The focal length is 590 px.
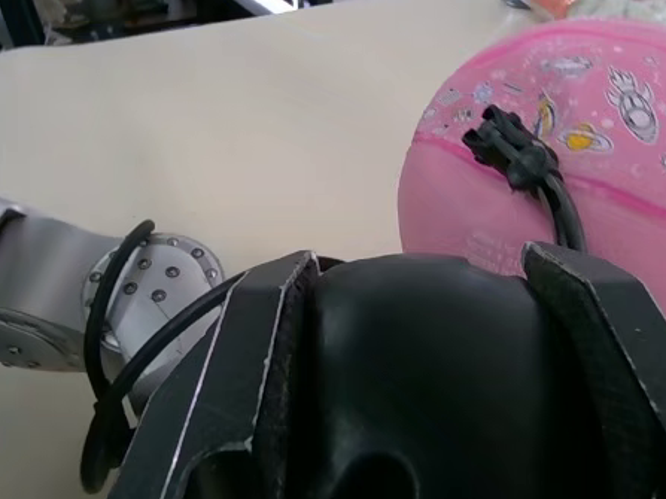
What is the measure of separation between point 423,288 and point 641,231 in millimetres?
154

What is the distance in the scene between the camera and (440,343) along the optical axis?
0.07 m

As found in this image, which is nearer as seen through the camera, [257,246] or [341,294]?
[341,294]

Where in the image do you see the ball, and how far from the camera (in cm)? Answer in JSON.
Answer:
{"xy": [660, 175], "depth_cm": 19.8}

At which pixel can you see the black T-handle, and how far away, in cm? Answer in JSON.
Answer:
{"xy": [425, 398], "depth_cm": 6.7}

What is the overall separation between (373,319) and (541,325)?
2.3cm

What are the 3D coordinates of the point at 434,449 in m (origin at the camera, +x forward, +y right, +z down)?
(0.064, 0.011, 0.022)

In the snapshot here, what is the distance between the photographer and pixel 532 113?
0.22 metres

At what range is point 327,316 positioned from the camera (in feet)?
0.25

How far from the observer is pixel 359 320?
74mm

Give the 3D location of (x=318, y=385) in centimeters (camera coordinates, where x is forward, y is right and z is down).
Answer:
(7.1, -0.2, 1.6)

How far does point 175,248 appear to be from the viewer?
0.845 ft

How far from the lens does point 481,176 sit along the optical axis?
0.22 meters

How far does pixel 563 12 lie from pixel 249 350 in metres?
0.71

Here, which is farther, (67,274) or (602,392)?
(67,274)

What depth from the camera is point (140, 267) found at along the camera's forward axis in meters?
0.25

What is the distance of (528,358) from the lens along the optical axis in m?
0.07

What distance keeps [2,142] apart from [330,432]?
22.51 inches

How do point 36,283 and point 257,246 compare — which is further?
point 257,246
